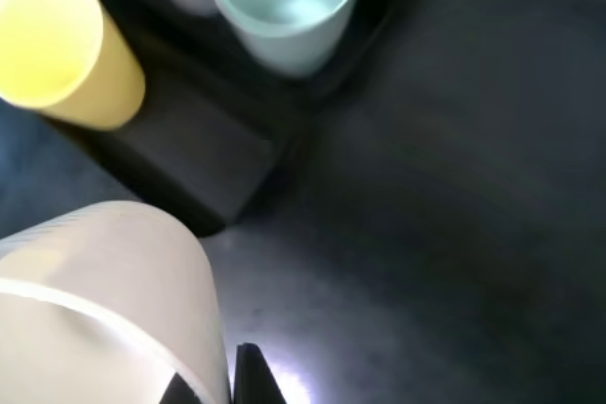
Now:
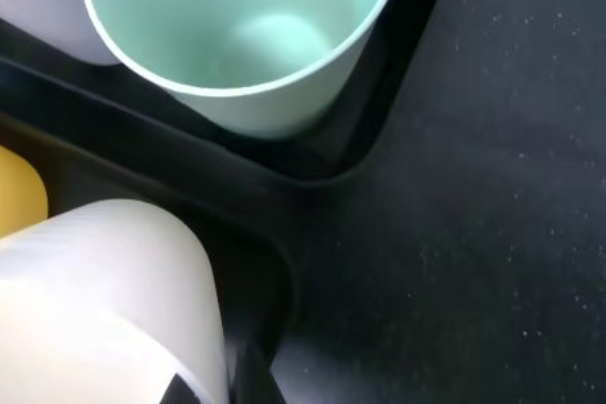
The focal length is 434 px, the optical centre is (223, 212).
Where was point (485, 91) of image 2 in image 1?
[426, 65]
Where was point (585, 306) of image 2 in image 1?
[449, 201]
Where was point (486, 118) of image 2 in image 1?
[422, 82]
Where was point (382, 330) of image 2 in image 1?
[329, 194]
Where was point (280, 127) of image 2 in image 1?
[295, 54]
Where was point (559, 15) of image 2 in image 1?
[481, 28]
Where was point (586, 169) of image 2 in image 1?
[471, 123]
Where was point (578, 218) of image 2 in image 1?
[459, 151]
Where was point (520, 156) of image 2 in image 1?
[436, 108]
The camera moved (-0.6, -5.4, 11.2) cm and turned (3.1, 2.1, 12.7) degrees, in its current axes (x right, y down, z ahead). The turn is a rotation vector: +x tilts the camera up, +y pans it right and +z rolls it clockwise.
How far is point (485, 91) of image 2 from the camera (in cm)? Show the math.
Match in image 1: (426, 65)
Lens distortion: small
With the camera's turn undone = (426, 65) rotated by (-3.1, -2.1, -12.7) degrees = (370, 55)
Parallax in x = 370 - 485 = -115 px
Pixels from centre = 370 - 223 = 147 px
Depth = (focal length * move right - pixels from centre * move ahead) / parallax = (434 * (-0.6) - 147 * 11.2) / (-115) = (-260.4 - 1646.4) / (-115) = -1906.8 / (-115) = 16.6 cm
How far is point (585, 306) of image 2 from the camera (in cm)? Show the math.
Match in image 1: (449, 201)
Lens distortion: small
With the camera's turn undone = (449, 201) rotated by (-3.1, -2.1, -12.7) degrees = (423, 178)
Parallax in x = 423 - 585 = -162 px
Pixels from centre = 423 - 223 = 200 px
Depth = (focal length * move right - pixels from centre * move ahead) / parallax = (434 * (-0.6) - 200 * 11.2) / (-162) = (-260.4 - 2240) / (-162) = -2500.4 / (-162) = 15.4 cm
